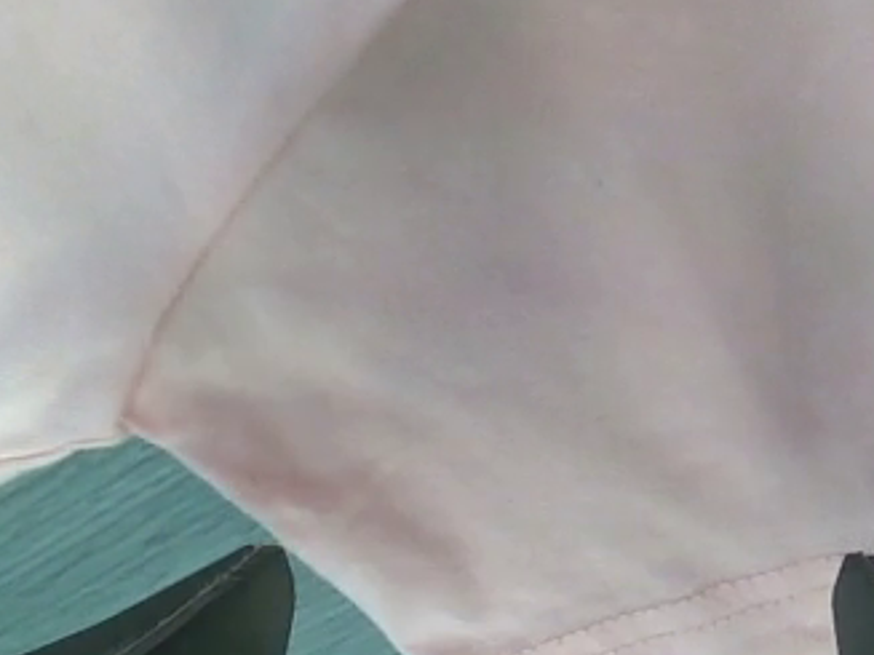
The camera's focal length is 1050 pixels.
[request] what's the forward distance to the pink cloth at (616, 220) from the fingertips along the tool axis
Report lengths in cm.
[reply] ~4.4 cm
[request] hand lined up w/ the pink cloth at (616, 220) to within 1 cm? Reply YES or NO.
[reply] NO
